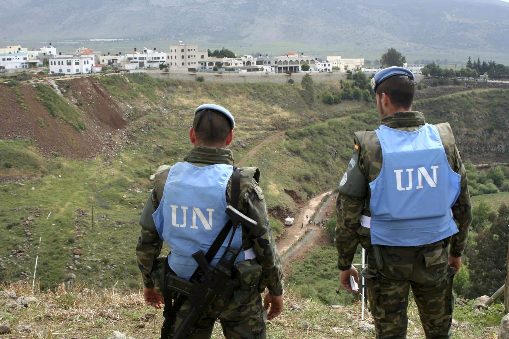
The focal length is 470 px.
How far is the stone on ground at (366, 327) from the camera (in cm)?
422.7
